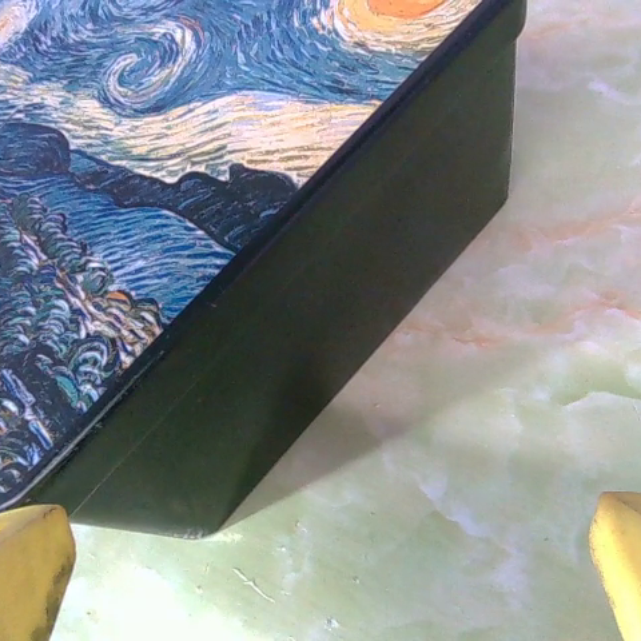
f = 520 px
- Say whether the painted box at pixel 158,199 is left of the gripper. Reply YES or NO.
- YES.
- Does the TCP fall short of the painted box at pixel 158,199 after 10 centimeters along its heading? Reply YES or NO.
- NO.
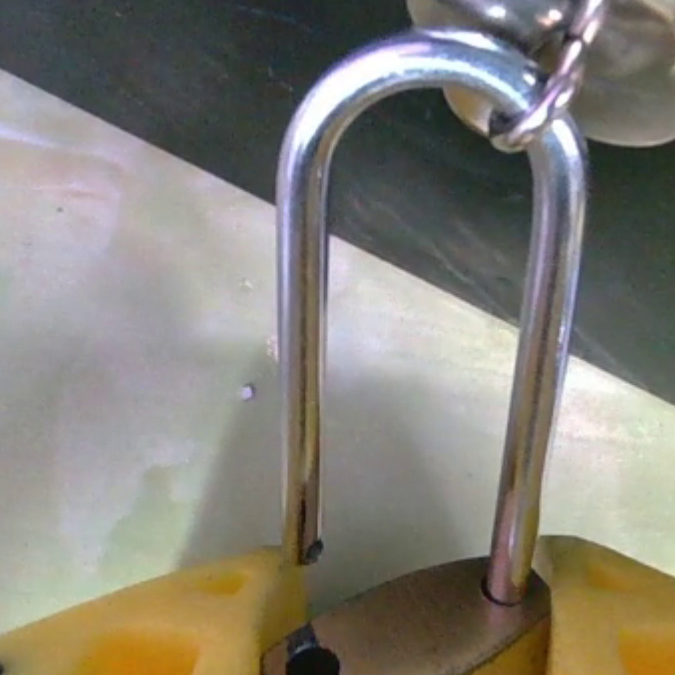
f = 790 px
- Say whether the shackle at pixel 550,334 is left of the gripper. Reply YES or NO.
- NO.
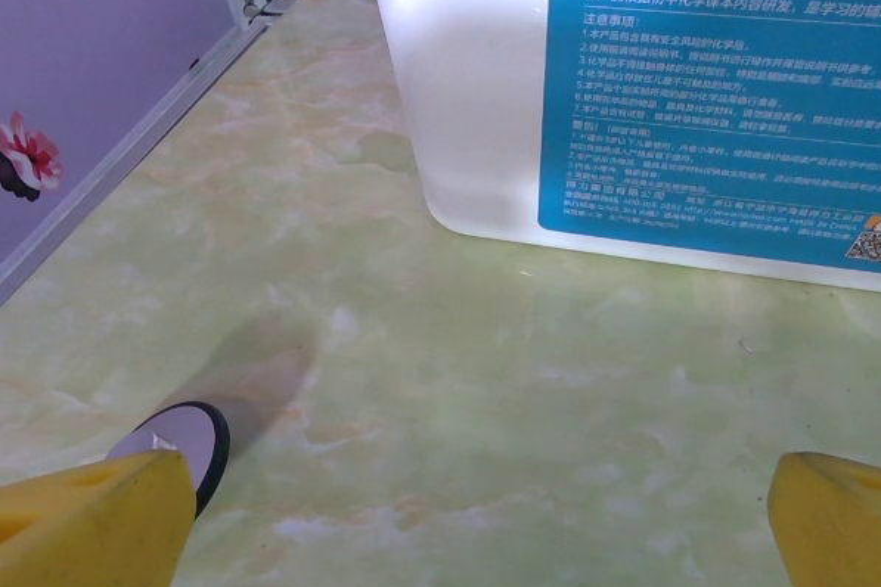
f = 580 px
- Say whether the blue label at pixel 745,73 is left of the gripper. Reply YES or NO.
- NO.
